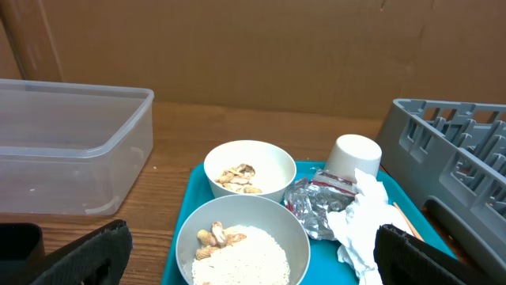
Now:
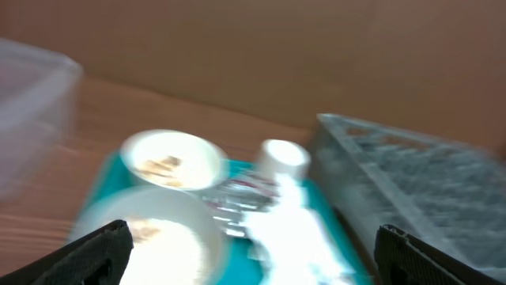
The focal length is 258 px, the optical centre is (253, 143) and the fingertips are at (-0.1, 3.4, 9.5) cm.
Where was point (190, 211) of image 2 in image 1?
[273, 216]
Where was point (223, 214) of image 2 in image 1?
[306, 217]
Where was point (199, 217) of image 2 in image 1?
[282, 221]
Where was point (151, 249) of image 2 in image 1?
[238, 256]
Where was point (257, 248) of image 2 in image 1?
[347, 251]
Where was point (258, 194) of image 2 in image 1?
[338, 193]
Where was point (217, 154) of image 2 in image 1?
[291, 157]
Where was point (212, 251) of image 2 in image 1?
[297, 254]
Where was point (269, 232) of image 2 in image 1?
[355, 233]
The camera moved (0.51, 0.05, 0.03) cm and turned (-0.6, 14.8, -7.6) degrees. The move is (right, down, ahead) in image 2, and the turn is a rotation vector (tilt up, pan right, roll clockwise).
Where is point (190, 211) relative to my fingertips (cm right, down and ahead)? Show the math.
Match in image 1: (273, 216)
Lens distortion: small
With the camera's turn undone = (273, 216) rotated by (0.6, -14.8, 7.6) degrees = (196, 212)
Shift in x = 196 - 190 = 6 px, too small to triangulate
Depth by eye ~ 27.3 cm
Right of the camera = (x - centre x) * depth / focal length = (190 - 253) * 27.3 / 258 = -6.7 cm
Down from the camera = (y - centre y) * depth / focal length = (211 - 143) * 27.3 / 258 = 7.2 cm
From the fingertips = (right, down, depth) - fingertips = (-6.7, 7.2, 27.3) - (-0.1, 3.4, 9.5) = (-6.6, 3.8, 17.8) cm
Would closing now pinch that exact spot? no
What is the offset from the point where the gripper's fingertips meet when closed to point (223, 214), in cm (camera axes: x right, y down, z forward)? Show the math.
Match in image 1: (306, 217)
Lens distortion: small
With the camera's turn undone = (306, 217) rotated by (0.6, -14.8, 7.6) degrees = (229, 215)
Shift in x = 229 - 223 = 6 px, too small to triangulate
Depth by eye ~ 31.0 cm
Right of the camera = (x - centre x) * depth / focal length = (223 - 253) * 31.0 / 258 = -3.6 cm
Down from the camera = (y - centre y) * depth / focal length = (214 - 143) * 31.0 / 258 = 8.5 cm
From the fingertips = (right, down, depth) - fingertips = (-3.6, 8.5, 31.0) - (-0.1, 3.4, 9.5) = (-3.5, 5.1, 21.5) cm
Would closing now pinch that exact spot? no
